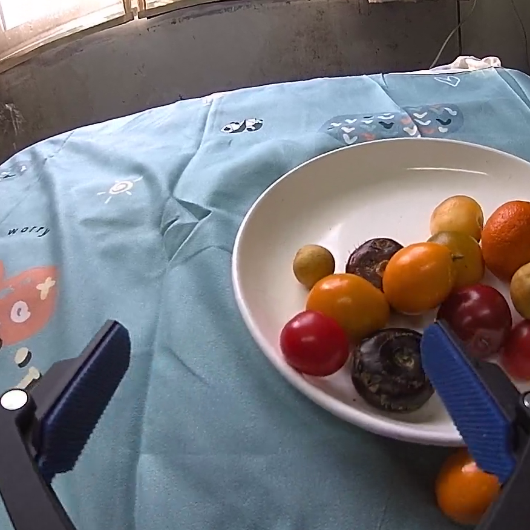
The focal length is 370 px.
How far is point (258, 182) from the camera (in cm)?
31.7
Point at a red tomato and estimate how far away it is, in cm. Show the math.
Position in the image: (312, 340)
Edge pixels: (300, 372), (328, 316)
Size in the image = sqrt((328 - 300)^2 + (372 - 316)^2) = 63 px
Real size: about 2.7 cm
Depth = focal length * real size / size in the image = 370 * 2.7 / 63 = 15.9 cm
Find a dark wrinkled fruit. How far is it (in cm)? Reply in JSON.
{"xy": [389, 379], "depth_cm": 14.5}
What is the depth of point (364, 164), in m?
0.30
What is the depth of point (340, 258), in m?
0.24
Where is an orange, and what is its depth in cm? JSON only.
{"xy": [517, 231], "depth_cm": 16.1}
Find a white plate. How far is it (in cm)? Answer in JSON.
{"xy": [359, 193], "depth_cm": 28.8}
